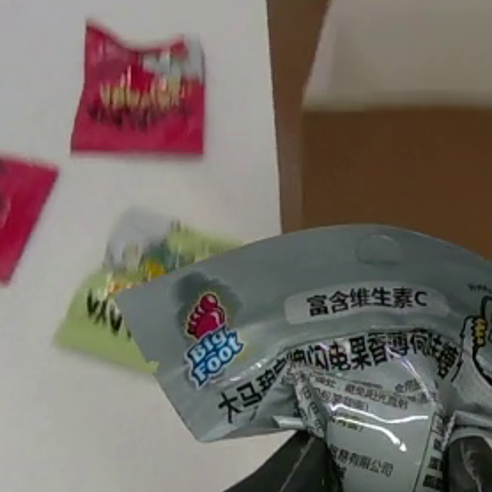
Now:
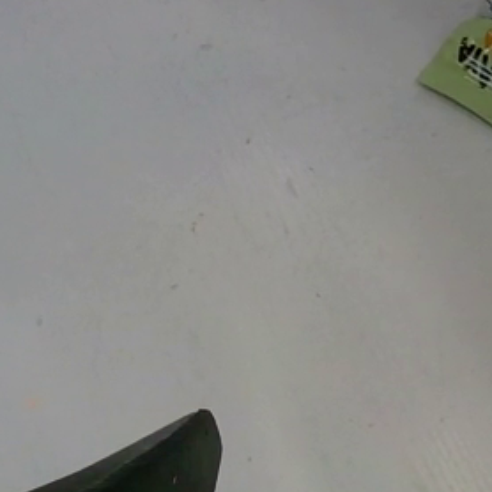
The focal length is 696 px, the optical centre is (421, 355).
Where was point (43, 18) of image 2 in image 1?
out of view
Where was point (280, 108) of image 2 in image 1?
out of view
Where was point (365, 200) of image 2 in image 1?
[21, 467]
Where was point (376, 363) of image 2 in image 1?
out of view
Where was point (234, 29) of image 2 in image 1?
out of view
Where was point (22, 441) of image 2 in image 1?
out of view
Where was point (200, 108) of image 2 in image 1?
out of view
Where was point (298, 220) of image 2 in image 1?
out of view
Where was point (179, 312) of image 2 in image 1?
out of view
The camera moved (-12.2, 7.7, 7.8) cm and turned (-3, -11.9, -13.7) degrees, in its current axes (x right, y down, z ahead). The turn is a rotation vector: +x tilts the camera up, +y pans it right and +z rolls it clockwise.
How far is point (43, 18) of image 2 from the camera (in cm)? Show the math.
Match in image 1: out of view, so can't triangulate
Depth ≈ 38.8 cm
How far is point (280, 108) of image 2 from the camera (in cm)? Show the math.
Match in image 1: out of view, so can't triangulate
Depth ≈ 37.7 cm
